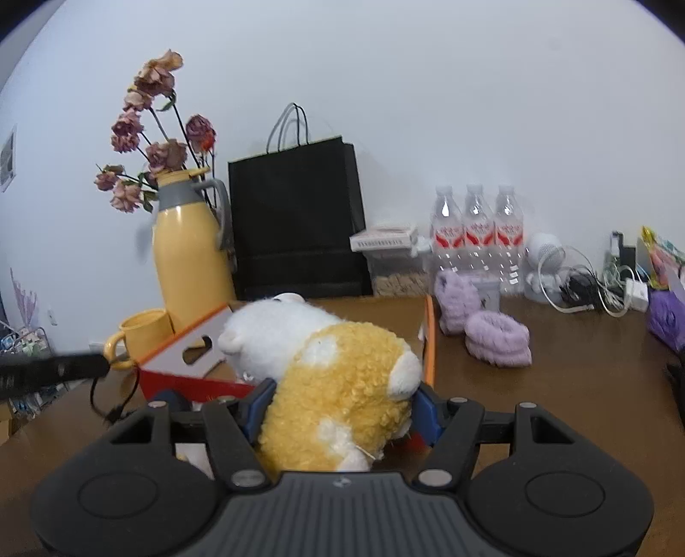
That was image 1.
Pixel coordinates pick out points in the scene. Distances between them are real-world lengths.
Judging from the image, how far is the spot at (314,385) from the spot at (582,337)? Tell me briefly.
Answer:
Straight line: 46.3 centimeters.
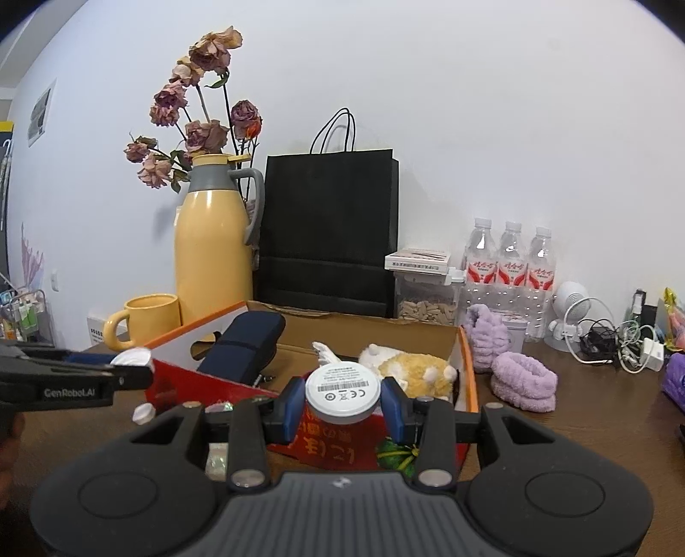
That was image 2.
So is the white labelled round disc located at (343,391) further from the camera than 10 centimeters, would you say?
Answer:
Yep.
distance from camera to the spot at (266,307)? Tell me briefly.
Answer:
Approximately 47.9 centimeters.
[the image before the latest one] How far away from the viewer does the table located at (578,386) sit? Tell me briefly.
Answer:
The camera is 28.8 centimeters from the table located at (578,386).
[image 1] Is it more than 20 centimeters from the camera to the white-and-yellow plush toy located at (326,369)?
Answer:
Nope.
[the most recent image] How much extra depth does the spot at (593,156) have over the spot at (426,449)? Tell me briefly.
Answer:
Depth difference is 38.6 centimeters.
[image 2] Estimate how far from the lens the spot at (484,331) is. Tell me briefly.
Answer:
Roughly 40.8 centimeters from the viewpoint.
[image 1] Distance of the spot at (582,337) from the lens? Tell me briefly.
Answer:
Somewhere near 38.6 centimeters.
